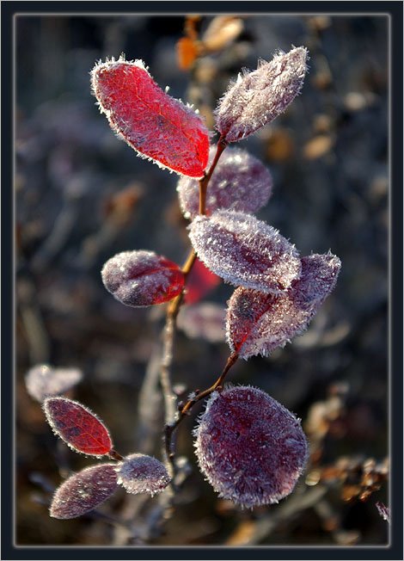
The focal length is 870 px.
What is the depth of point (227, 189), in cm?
16.5
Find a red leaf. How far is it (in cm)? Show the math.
Pixel: (150, 117)
Endpoints: (95, 65), (204, 168)
Size in the image = sqrt((204 - 95)^2 + (168 - 65)^2) = 150 px
Physical size ≈ 2.5 cm
Distance = focal length * physical size / size in the image = 870 * 2.5 / 150 = 14.5 cm
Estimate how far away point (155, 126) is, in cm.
14.7
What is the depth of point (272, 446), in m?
0.144
